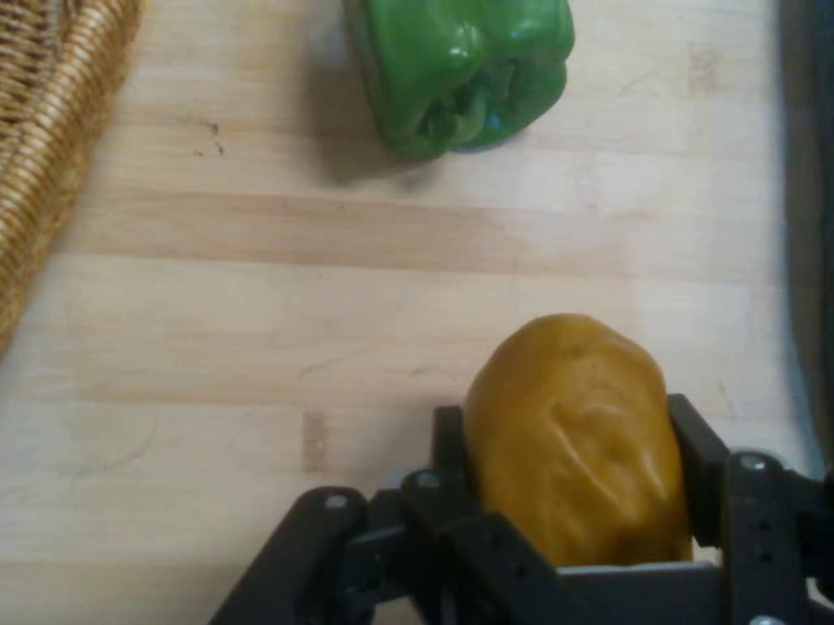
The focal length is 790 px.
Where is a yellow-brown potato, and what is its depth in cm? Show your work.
Position in the image: (580, 436)
Edges: (469, 455), (673, 431)
Apparent span = sqrt((673 - 469)**2 + (455 - 431)**2) = 205 px
True span ~ 4.1 cm
Distance = focal length * true span / apparent span = 790 * 4.1 / 205 = 15.8 cm
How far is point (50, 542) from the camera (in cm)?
23.6
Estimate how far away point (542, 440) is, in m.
0.151
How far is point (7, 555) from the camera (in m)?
0.234
